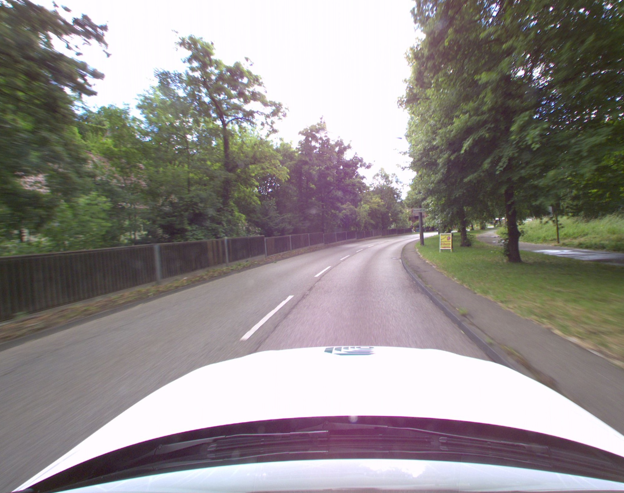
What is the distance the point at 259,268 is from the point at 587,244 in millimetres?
17393

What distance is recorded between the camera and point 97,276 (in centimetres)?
700

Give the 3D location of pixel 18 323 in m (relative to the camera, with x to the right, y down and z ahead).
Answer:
(-4.58, 1.18, 5.43)

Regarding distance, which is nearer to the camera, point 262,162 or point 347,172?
point 262,162

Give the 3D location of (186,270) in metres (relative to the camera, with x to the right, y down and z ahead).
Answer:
(-3.87, 0.72, 10.09)

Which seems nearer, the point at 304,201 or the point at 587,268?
the point at 587,268

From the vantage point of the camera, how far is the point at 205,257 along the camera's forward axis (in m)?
11.2

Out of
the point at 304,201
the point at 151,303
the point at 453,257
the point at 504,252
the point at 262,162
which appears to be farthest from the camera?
the point at 304,201

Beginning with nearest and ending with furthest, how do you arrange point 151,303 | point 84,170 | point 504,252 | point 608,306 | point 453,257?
point 608,306
point 151,303
point 84,170
point 504,252
point 453,257

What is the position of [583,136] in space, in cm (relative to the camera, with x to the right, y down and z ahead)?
(678, -270, 676)

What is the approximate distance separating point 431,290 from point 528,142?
4.22m

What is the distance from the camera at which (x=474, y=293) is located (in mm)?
6245

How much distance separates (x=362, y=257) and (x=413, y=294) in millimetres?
10122

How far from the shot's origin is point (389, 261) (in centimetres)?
1523

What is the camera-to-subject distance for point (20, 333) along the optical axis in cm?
513

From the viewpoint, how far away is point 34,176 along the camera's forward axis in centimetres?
673

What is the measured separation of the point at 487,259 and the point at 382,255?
7.48 metres

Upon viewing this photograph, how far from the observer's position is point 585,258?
1173 cm

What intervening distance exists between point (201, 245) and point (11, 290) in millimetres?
5706

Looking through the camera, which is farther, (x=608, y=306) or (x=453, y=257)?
(x=453, y=257)

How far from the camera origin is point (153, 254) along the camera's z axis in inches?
343

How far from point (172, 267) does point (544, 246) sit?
20.0 m

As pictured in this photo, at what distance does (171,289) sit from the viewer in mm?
8566
